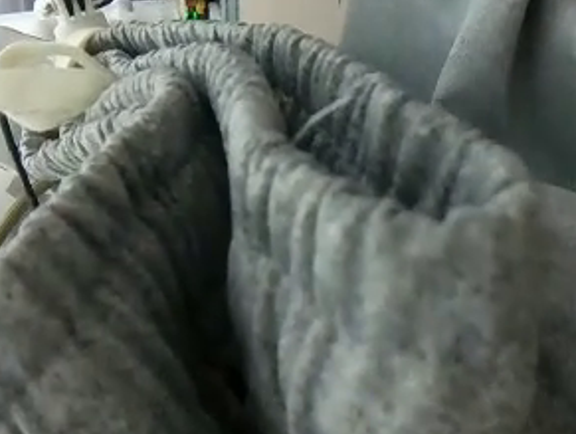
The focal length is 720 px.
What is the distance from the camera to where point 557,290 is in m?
0.08

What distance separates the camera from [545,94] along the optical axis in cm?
15.3

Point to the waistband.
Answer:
(367,119)

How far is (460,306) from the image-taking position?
74mm

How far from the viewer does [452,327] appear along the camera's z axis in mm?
73

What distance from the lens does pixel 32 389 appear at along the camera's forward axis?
0.08 m

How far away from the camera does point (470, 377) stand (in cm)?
7.2
